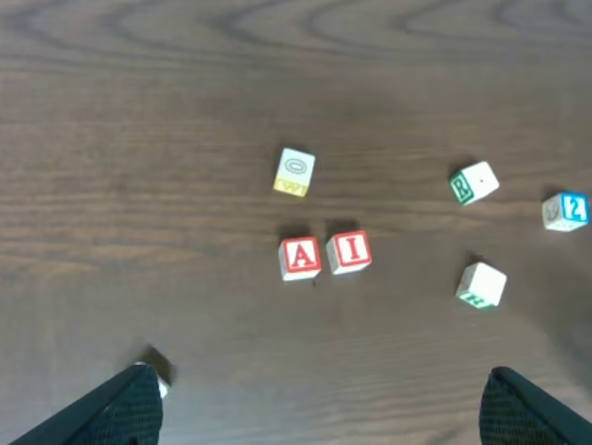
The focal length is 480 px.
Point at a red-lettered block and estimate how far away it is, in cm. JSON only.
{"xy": [299, 251], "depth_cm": 40.2}
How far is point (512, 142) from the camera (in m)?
0.520
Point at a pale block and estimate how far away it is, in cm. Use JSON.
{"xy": [480, 289], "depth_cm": 42.4}
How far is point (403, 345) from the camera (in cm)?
42.6
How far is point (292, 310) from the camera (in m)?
0.416
